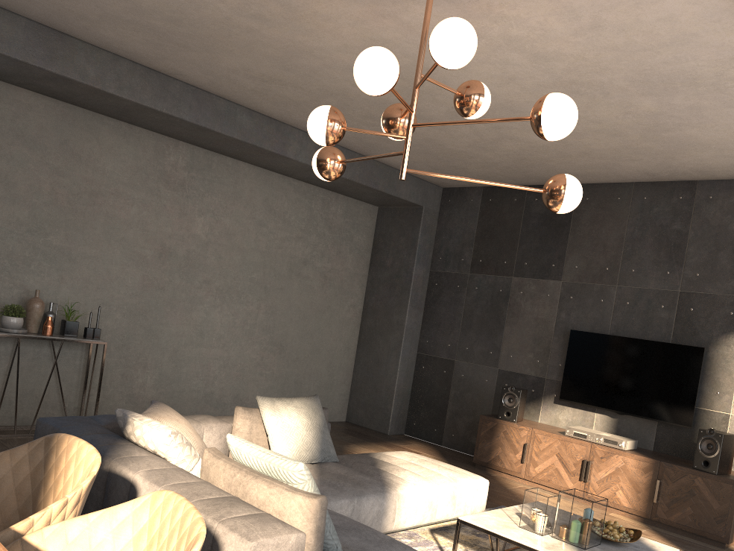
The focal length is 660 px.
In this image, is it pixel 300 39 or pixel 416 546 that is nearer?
pixel 416 546

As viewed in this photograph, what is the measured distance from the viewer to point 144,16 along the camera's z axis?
172 inches

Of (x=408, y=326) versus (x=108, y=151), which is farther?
(x=408, y=326)

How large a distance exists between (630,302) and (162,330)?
452cm

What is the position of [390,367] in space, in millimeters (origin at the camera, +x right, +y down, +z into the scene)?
(280, 1108, 7895)

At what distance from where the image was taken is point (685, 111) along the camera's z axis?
14.9ft

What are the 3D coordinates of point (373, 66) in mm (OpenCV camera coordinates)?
(26, -823, 2695)

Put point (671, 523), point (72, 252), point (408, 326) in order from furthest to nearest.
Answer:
point (408, 326) → point (72, 252) → point (671, 523)

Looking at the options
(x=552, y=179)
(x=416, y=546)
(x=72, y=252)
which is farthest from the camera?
(x=72, y=252)

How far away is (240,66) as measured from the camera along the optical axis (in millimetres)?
5016

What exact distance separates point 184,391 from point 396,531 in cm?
329

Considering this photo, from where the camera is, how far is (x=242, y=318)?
7.04 m

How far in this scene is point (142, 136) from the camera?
20.1 feet

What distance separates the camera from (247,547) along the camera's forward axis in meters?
2.15

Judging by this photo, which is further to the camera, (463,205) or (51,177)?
(463,205)

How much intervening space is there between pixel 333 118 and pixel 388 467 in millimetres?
2387

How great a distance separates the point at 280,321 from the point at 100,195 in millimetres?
2392

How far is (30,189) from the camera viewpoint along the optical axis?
215 inches

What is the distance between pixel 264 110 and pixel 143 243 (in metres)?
1.66

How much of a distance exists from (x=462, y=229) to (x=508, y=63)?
12.2 feet

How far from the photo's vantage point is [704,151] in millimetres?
5299

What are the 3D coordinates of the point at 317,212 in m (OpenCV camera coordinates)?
(-0.57, -0.72, 7.71)

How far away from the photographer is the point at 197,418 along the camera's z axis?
4.04 m
